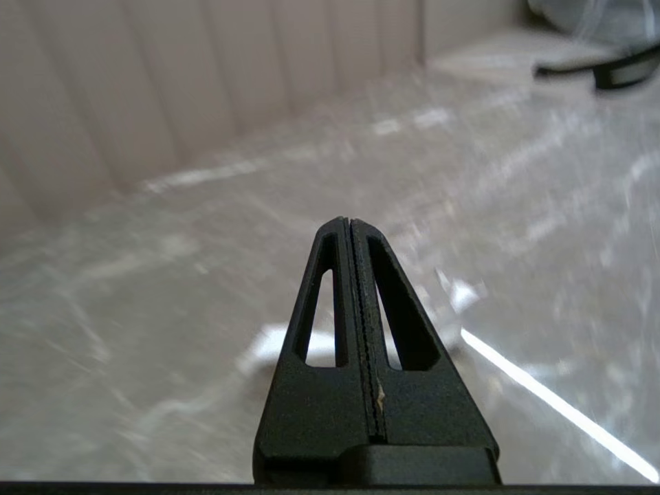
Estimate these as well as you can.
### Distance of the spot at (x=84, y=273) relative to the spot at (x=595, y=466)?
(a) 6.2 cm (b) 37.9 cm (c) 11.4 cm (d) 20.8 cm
b

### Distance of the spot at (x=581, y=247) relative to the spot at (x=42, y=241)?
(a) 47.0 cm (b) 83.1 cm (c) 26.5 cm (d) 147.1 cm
a

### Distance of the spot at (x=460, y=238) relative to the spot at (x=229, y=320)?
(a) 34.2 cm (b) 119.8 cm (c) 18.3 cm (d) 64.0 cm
c

